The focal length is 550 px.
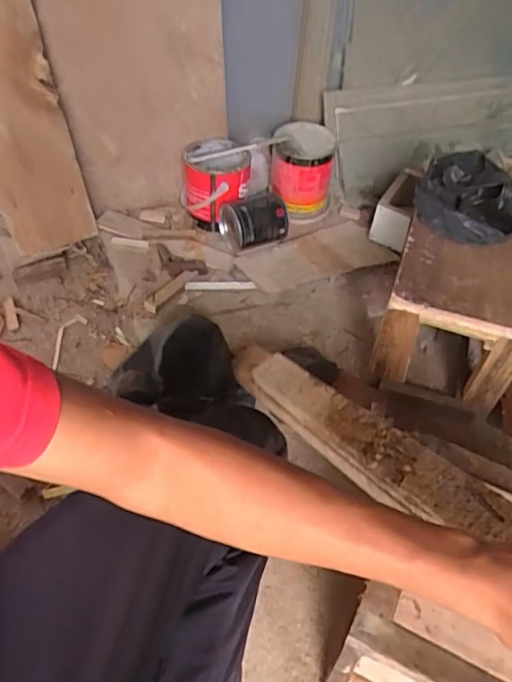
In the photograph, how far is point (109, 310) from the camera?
1137 mm

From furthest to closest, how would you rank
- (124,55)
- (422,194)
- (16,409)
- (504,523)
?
(124,55) > (422,194) > (504,523) > (16,409)

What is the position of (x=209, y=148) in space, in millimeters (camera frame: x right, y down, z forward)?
(-106, -444, 1258)

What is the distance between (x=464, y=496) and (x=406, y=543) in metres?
0.143

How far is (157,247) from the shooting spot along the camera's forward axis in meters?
1.214

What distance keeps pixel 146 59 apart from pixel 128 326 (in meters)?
0.607

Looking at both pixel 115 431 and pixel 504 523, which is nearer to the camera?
pixel 115 431

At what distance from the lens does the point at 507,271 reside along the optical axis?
90.3cm

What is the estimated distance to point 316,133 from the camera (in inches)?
52.12

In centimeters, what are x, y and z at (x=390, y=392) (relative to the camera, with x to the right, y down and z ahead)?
(23.6, 9.0, 96.0)

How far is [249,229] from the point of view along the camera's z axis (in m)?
1.185

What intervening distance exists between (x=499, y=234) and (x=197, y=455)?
74.7 cm

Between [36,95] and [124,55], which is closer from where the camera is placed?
[36,95]

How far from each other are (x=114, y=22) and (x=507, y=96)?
3.548ft

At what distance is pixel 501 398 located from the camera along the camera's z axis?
0.932m

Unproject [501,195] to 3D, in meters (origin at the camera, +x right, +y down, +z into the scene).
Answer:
(0.425, -0.251, 0.946)

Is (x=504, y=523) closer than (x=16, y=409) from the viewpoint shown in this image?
No

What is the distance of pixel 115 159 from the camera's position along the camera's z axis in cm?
126.8

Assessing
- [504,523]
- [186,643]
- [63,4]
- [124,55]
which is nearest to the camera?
[504,523]

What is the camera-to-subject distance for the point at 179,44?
119.2 cm

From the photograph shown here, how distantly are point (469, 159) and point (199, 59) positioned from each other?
0.627 meters

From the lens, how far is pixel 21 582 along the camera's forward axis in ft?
1.524

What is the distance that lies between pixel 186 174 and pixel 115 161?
0.181 metres
